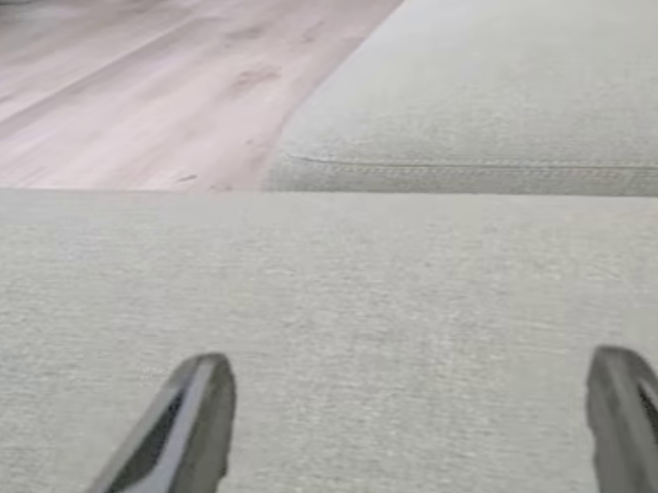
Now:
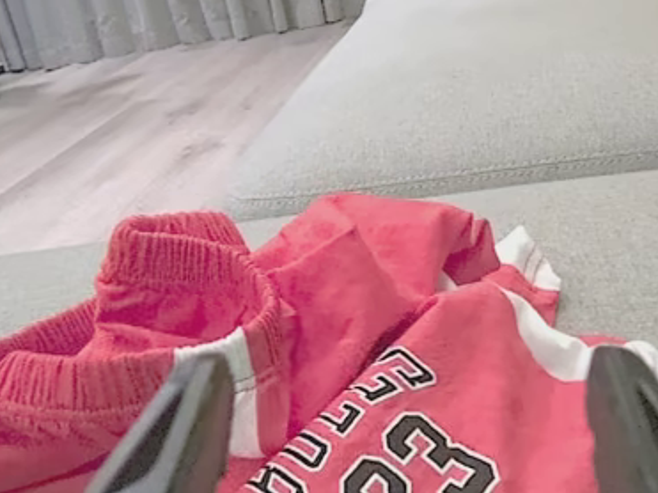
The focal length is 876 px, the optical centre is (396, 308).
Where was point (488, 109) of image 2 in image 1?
[578, 95]
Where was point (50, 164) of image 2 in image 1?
[102, 72]
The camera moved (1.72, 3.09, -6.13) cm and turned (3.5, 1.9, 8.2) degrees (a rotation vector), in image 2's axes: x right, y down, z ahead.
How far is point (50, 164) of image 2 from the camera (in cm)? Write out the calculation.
Same point in image 1: (102, 72)
Lens distortion: small
Without the rotation = (102, 72) rotated by (-3.5, -1.9, -8.2) degrees = (46, 172)
Parallax in y = 172 − 164 = 8 px, too small to triangulate
Depth by eye ≈ 233.5 cm
